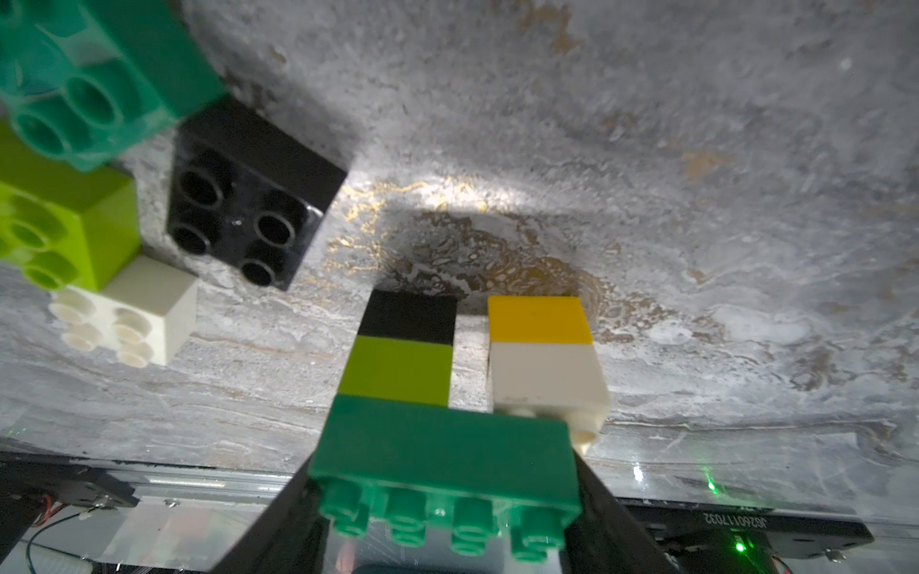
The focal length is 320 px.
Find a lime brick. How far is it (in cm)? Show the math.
Location: (394, 369)
Edges: (347, 363), (449, 376)
Apparent size = √((449 - 347)² + (376 - 363)²) = 103 px
True size ≈ 2.9 cm
Depth = focal length · true size / apparent size = 320 · 2.9 / 103 = 9.0 cm
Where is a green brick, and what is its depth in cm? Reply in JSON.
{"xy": [106, 70], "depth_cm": 5.6}
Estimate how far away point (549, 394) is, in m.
0.083
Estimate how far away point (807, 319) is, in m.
0.108
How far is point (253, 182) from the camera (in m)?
0.068
